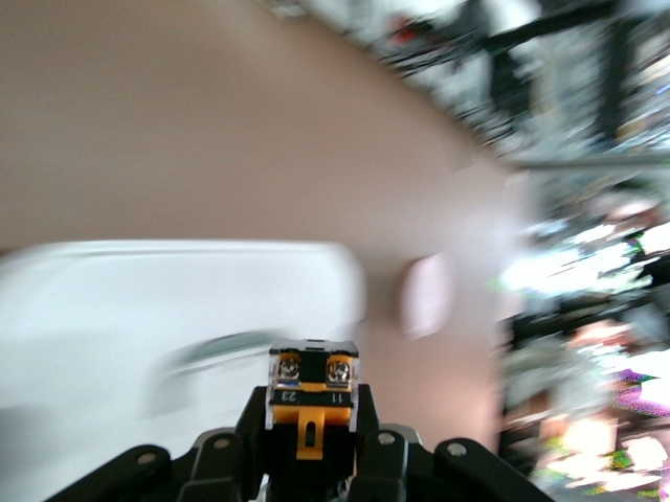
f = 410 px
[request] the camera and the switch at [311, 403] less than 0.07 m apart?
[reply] nope
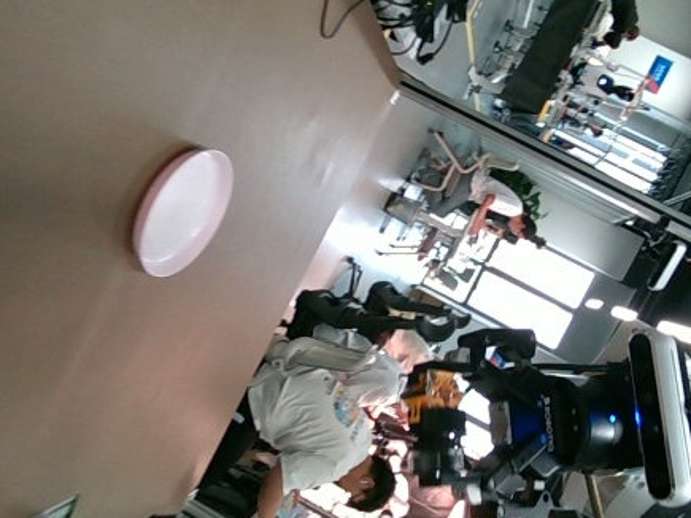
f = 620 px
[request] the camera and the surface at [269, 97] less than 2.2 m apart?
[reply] yep
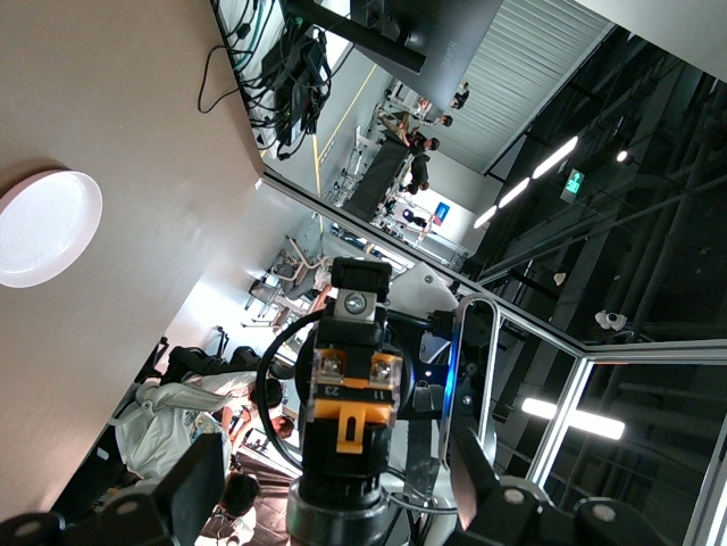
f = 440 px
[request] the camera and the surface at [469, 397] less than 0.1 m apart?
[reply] nope
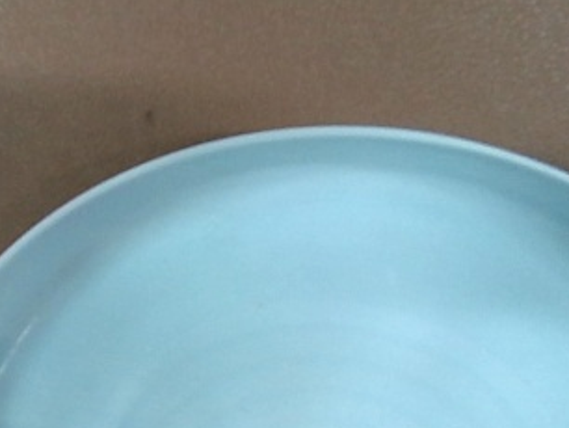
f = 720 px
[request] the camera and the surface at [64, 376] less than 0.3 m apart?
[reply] yep
